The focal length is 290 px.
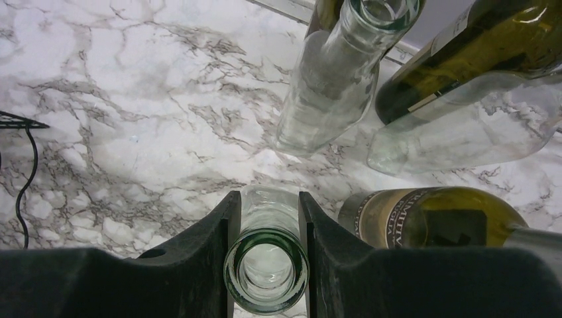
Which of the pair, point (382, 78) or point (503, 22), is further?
point (382, 78)

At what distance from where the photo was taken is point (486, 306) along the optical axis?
3.0cm

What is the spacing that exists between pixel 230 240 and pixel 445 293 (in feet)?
0.30

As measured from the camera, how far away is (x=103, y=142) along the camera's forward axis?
13.67 inches

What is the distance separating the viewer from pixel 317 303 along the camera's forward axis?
0.295ft

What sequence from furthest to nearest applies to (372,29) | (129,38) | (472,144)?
(129,38) → (472,144) → (372,29)

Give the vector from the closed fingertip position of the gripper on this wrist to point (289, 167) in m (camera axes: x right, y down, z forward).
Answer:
(0.014, -0.010, 0.214)

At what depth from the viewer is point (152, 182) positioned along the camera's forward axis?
0.35 meters

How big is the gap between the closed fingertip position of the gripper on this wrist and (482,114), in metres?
0.16

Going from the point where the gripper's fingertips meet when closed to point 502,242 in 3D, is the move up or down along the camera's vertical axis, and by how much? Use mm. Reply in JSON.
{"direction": "down", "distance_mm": 23}

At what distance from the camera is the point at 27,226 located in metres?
0.33

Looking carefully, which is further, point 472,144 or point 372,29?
point 472,144

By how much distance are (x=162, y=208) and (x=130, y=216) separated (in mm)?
38

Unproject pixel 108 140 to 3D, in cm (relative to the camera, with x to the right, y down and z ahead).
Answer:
(-21.2, -2.4, 34.8)

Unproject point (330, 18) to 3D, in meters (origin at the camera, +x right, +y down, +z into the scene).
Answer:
(0.033, -0.098, 0.197)

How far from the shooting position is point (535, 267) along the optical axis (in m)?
0.03

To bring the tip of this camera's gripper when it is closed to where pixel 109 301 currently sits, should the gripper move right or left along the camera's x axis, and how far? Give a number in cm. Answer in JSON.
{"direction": "left", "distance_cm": 1.9}

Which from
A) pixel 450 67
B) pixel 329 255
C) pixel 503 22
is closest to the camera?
pixel 329 255

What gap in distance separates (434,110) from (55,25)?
454 mm

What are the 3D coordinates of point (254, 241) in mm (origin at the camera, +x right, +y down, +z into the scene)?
(-11, 32, 113)

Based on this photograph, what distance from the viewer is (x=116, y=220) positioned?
337 millimetres

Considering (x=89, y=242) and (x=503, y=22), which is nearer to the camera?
(x=503, y=22)

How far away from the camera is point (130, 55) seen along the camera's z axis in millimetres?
363

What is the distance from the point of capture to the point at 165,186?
0.35 metres

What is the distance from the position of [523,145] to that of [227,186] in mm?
284

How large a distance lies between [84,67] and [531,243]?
0.45 metres

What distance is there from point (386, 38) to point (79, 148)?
1.203ft
